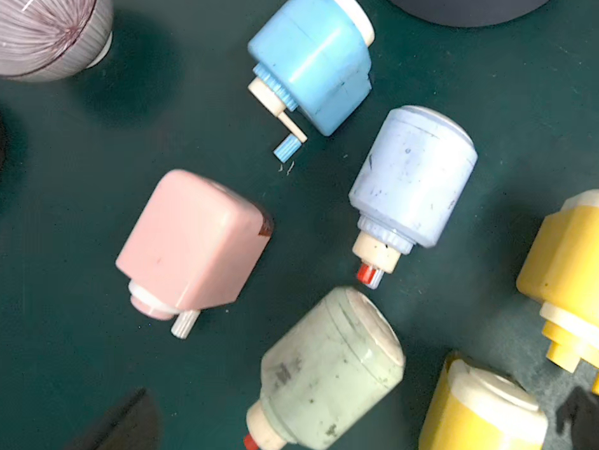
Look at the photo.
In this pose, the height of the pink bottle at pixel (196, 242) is 8 cm.
